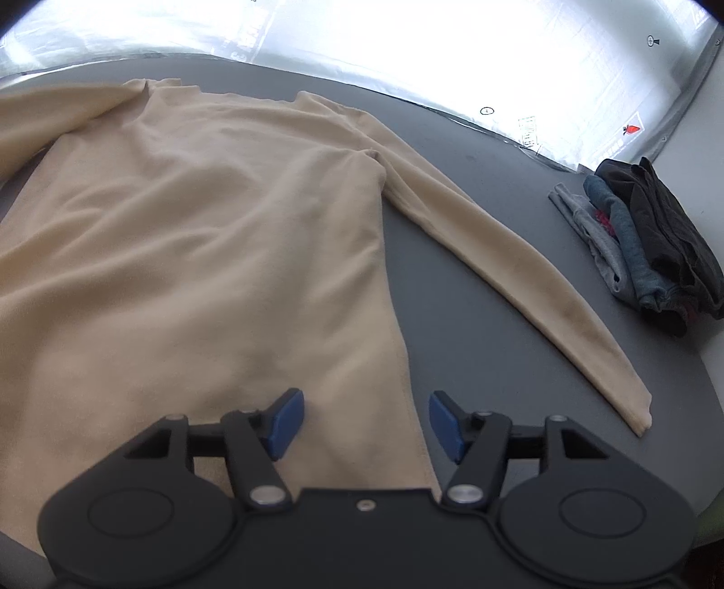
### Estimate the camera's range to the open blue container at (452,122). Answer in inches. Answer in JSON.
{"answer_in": null}

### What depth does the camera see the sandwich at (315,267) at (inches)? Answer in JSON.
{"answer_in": null}

